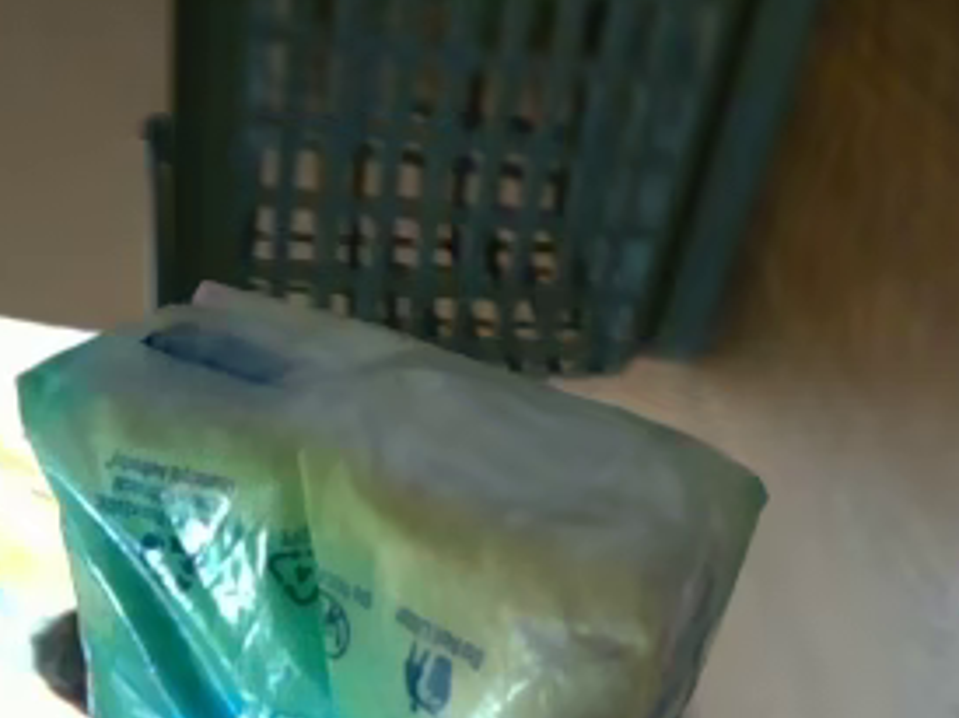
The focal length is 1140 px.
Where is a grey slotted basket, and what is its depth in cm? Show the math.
Position in the image: (488, 64)
Edge pixels: (152, 129), (775, 129)
Apparent span = 775 − 152 = 623 px
Physical span ≈ 28.6 cm
Depth = focal length × physical span ÷ apparent span = 1140 × 28.6 ÷ 623 = 52.3 cm
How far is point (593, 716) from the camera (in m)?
0.083
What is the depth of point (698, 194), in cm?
55.6
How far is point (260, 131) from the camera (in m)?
0.486
